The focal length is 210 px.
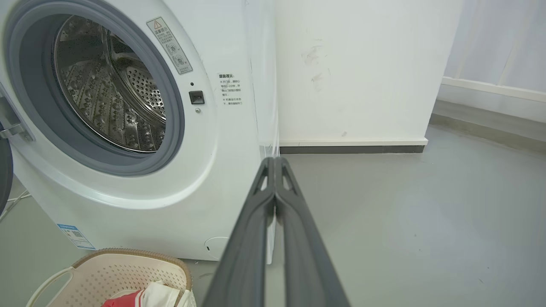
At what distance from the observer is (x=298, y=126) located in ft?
3.322

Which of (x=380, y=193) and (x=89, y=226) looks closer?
(x=89, y=226)

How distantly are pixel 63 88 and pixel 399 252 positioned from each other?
96.0cm

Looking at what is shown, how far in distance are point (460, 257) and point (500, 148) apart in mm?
801

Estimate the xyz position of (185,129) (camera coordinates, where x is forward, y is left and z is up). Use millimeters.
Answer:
(389, 160, 41)

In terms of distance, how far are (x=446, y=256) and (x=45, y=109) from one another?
1.048 meters

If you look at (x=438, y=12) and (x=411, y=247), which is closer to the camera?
(x=411, y=247)

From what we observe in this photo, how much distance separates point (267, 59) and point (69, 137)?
472 millimetres

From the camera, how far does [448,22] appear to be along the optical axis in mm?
737

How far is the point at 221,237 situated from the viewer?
520 millimetres

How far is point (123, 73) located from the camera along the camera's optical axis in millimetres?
745

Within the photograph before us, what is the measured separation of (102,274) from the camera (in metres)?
0.501

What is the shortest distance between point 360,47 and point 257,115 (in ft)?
2.242

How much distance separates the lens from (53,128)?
427 mm

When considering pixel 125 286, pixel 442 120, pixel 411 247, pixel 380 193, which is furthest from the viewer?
pixel 442 120

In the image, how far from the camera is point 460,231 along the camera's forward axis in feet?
2.089

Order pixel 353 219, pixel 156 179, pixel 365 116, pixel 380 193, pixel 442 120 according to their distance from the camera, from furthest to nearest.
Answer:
pixel 442 120, pixel 365 116, pixel 380 193, pixel 353 219, pixel 156 179

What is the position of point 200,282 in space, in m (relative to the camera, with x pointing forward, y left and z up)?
(0.560, 0.192, -0.352)

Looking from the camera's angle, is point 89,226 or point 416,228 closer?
point 89,226

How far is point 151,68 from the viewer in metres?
0.330

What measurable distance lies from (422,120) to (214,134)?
0.952 meters

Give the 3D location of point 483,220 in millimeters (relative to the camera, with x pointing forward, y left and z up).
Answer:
(664, -700, -228)

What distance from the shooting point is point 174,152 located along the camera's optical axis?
41.9cm
